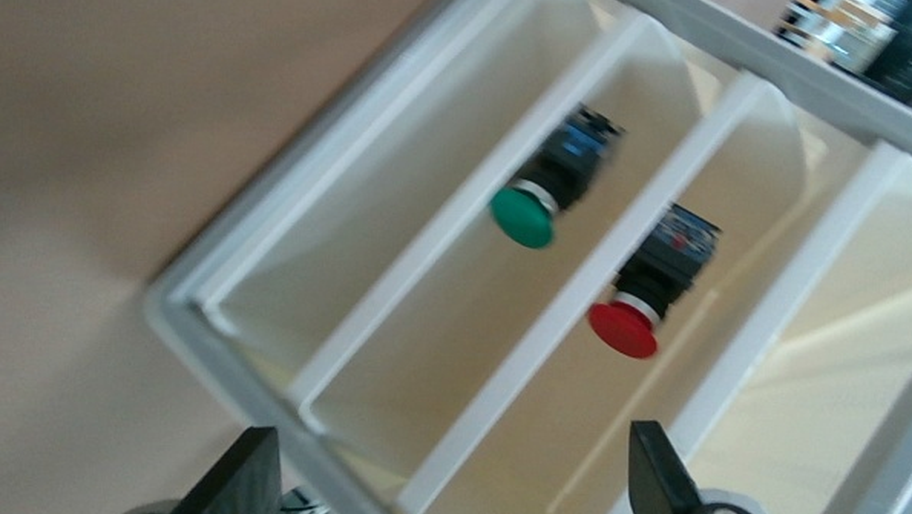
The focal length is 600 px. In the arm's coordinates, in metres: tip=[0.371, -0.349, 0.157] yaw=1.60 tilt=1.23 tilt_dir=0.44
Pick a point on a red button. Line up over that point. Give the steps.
Red button: at (652, 290)
Going straight down, the gripper lands at: (123, 114)
Error right in the image: about 0.112 m
Error up in the image: about -0.101 m
Image right, in the arm's axes = (cos(yaw), sin(yaw)) = (cos(1.60), sin(1.60)) = (-0.029, 1.000)
Image up, in the arm's axes = (-sin(yaw), cos(yaw)) = (-1.000, -0.029)
Move = error right * image right + error up * image up = 0.112 * (-0.029, 1.000) + (-0.101) * (-1.000, -0.029) = (0.098, 0.115) m
New position = tip + move = (0.371, -0.349) + (0.098, 0.115) = (0.469, -0.234) m
Distance to move = sqrt(0.098^2 + 0.115^2) = 0.151 m
Already lined up (within 0.02 m)? 0.151 >= 0.02, so no
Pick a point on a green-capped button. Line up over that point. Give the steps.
Green-capped button: at (552, 181)
Going straight down, the gripper lands at: (123, 114)
Error right in the image: about 0.121 m
Error up in the image: about -0.091 m
Image right, in the arm's axes = (cos(yaw), sin(yaw)) = (cos(1.60), sin(1.60)) = (-0.029, 1.000)
Image up, in the arm's axes = (-sin(yaw), cos(yaw)) = (-1.000, -0.029)
Move = error right * image right + error up * image up = 0.121 * (-0.029, 1.000) + (-0.091) * (-1.000, -0.029) = (0.087, 0.124) m
New position = tip + move = (0.371, -0.349) + (0.087, 0.124) = (0.458, -0.225) m
Distance to move = sqrt(0.087^2 + 0.124^2) = 0.151 m
Already lined up (within 0.02 m)? 0.151 >= 0.02, so no
